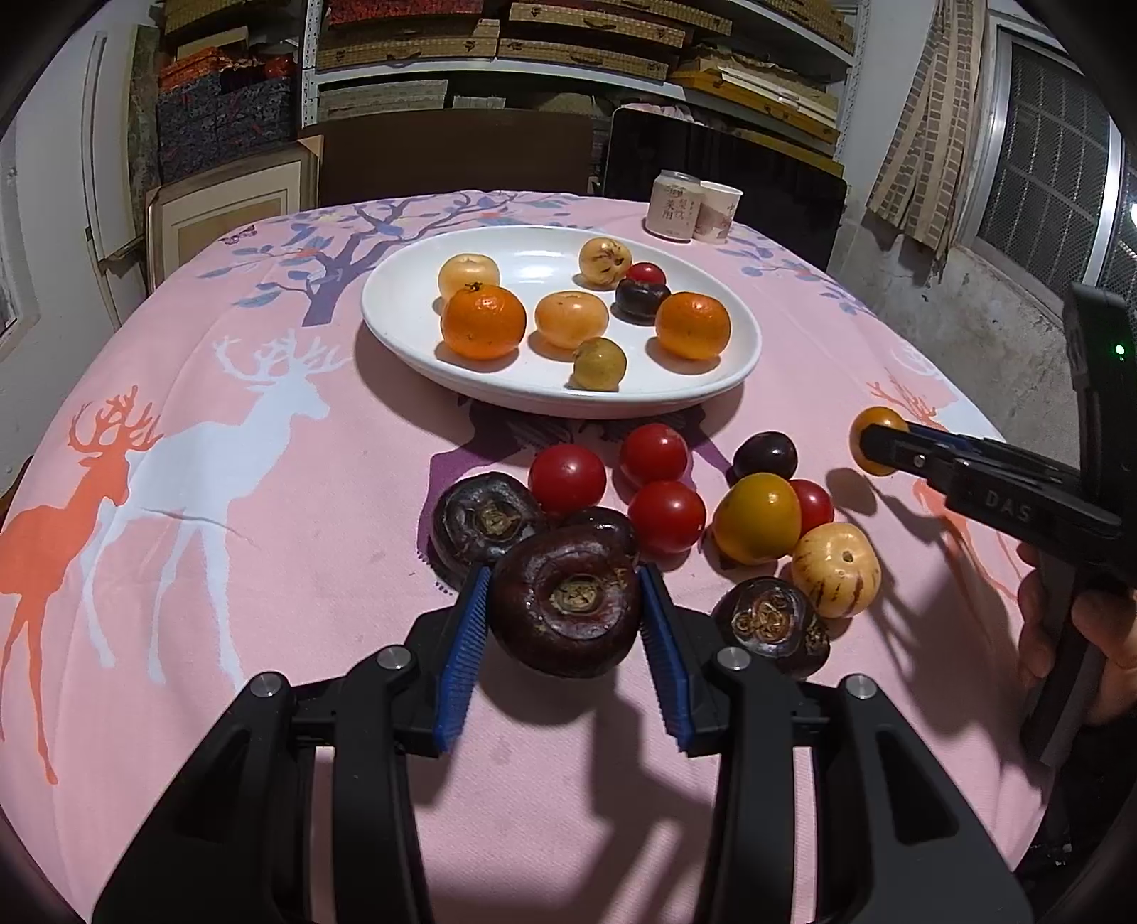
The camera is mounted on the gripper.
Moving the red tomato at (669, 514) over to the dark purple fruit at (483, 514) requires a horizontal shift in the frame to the left.
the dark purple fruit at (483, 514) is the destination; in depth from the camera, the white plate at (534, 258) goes closer
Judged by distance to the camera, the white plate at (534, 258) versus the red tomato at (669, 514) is farther.
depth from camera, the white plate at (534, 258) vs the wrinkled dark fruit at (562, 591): farther
